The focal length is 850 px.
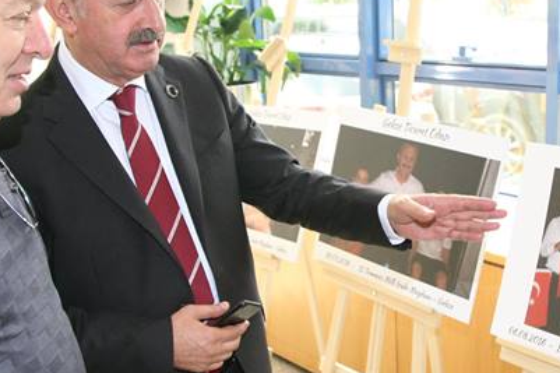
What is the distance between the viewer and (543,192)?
1919 mm

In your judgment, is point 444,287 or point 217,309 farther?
point 444,287

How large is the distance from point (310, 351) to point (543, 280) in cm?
200

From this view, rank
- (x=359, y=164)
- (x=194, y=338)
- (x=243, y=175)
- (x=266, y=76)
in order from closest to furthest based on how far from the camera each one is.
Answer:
(x=194, y=338) → (x=243, y=175) → (x=359, y=164) → (x=266, y=76)

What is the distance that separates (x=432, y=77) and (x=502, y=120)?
1.29ft

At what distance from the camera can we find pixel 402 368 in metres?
3.22

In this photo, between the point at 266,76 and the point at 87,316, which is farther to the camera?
the point at 266,76

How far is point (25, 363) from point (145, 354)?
1.12ft

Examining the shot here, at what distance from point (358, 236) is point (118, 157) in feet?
1.83

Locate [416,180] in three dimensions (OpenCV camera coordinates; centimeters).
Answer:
(37, -1, 226)

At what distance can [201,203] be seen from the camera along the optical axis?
5.50 feet

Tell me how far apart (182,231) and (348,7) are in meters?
2.86

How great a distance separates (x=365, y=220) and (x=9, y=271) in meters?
0.83

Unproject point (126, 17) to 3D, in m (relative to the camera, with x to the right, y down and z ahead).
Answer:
(-0.27, -0.30, 1.56)

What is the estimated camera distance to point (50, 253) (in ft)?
5.16

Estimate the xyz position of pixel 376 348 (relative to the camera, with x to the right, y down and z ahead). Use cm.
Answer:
(32, 54, 275)

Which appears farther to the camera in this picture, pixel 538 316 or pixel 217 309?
pixel 538 316

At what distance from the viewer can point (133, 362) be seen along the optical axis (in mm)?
1524

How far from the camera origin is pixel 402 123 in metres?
2.36

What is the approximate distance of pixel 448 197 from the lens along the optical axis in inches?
70.8

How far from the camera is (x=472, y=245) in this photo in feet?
7.01

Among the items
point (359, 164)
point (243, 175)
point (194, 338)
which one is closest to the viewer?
point (194, 338)

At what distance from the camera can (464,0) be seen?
3.57m
